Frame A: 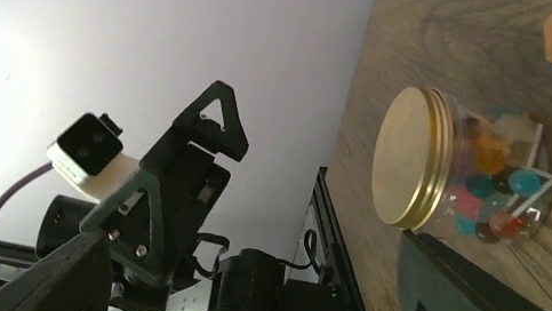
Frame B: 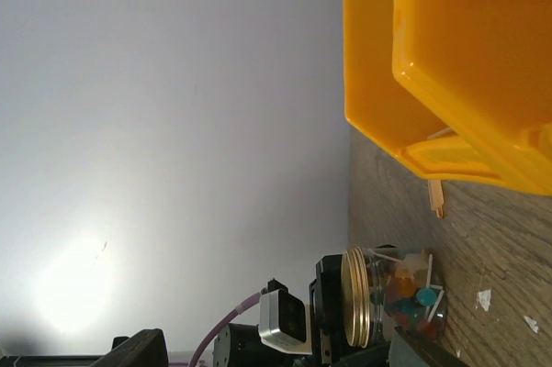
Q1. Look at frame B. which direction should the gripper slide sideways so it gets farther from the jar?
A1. left

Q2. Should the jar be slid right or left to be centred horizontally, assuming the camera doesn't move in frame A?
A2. left

